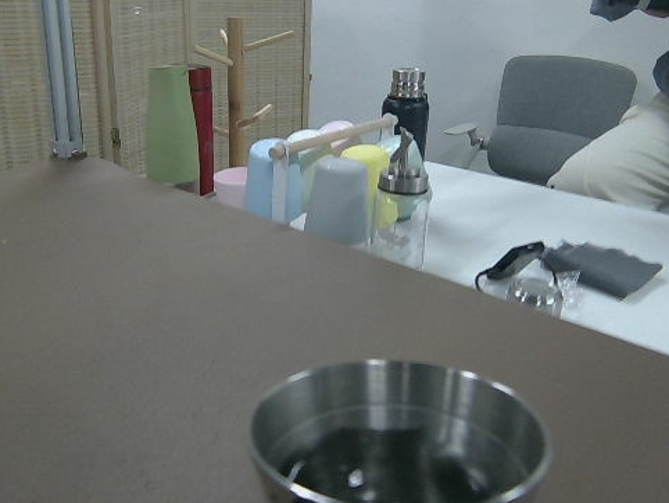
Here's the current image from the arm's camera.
### What distance separates the spot at (x=13, y=360) from the camera?
a. 22.7cm b. 43.7cm c. 83.9cm d. 11.8cm
b

### More than 100cm between the camera and the spot at (x=533, y=18)?
a. No b. Yes
b

### Pick the farther one: the spot at (x=52, y=425) or the spot at (x=49, y=38).
a. the spot at (x=52, y=425) b. the spot at (x=49, y=38)
b

### The spot at (x=156, y=84) vs the spot at (x=451, y=184): is the first one farther from the camera?
a. Yes b. No
b

